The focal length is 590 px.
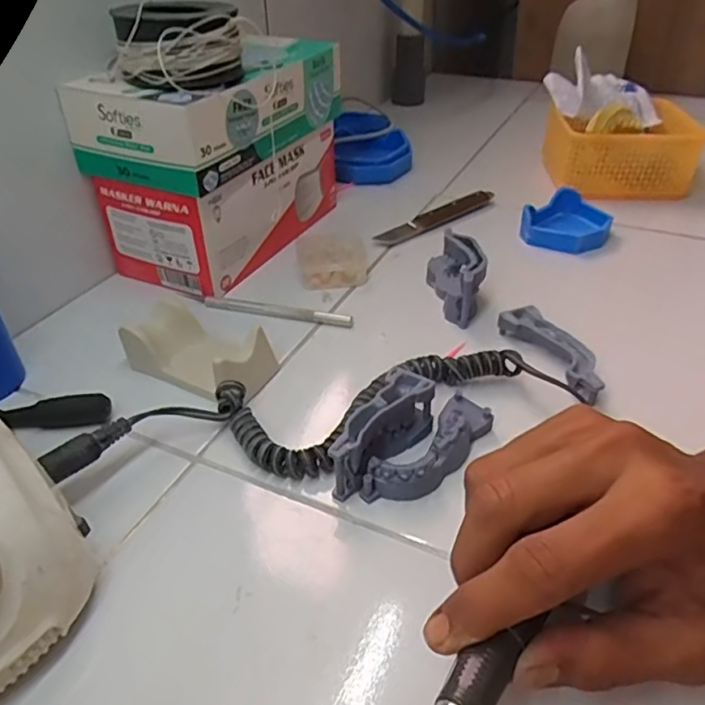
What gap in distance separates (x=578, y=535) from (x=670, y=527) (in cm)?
2.9

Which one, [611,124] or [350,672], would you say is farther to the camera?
[611,124]

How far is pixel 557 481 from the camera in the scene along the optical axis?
21.6 centimetres

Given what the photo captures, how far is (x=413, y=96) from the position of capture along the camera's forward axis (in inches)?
33.38

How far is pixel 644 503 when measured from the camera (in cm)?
19.5

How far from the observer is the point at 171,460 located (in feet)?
1.085

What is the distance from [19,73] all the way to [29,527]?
32.76 inches

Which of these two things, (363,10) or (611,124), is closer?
(611,124)

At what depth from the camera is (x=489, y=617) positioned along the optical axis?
19.9cm

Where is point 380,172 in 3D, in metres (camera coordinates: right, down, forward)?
(0.029, -0.189, 0.621)

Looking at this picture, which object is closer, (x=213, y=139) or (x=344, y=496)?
(x=344, y=496)

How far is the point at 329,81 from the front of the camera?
49.6 cm

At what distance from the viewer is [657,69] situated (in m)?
1.047

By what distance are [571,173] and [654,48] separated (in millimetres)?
610

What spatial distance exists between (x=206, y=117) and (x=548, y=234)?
0.294m

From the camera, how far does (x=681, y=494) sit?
0.197m

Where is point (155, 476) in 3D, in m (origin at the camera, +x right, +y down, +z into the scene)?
(-0.107, 0.067, 0.323)

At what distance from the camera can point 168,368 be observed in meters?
0.379

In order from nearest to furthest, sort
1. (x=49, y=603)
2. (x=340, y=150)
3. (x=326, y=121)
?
(x=49, y=603)
(x=326, y=121)
(x=340, y=150)

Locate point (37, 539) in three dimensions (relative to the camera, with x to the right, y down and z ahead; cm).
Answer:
(-12.6, 7.5, 23.6)

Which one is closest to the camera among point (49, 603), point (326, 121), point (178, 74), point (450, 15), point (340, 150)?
point (49, 603)

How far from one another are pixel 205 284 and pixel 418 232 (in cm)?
19.9

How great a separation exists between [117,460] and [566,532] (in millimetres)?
240
